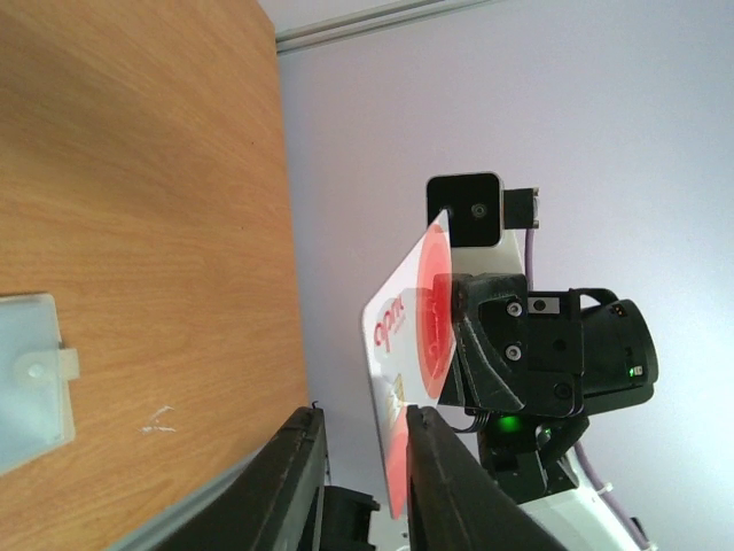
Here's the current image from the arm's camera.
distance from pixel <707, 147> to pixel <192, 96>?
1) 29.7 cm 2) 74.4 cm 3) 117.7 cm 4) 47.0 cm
2)
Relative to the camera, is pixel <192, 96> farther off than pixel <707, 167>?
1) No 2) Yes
1)
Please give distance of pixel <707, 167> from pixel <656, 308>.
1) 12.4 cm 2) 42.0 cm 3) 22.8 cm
3)
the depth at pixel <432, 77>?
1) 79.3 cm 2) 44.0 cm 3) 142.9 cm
1)
